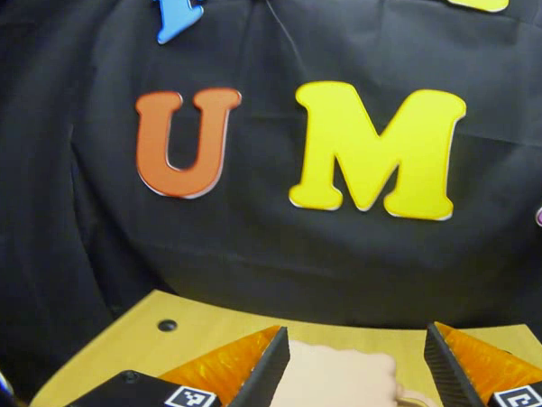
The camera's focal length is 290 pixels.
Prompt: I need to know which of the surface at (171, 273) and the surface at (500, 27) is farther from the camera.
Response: the surface at (171, 273)

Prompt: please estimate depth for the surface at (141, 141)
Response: about 67.4 cm

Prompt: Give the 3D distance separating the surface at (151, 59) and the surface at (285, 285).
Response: about 73.1 cm

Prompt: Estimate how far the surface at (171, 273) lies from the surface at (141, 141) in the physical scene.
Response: about 39.8 cm

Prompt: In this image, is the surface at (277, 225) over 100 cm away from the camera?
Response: no

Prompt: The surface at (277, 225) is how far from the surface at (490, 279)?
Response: about 50.8 cm

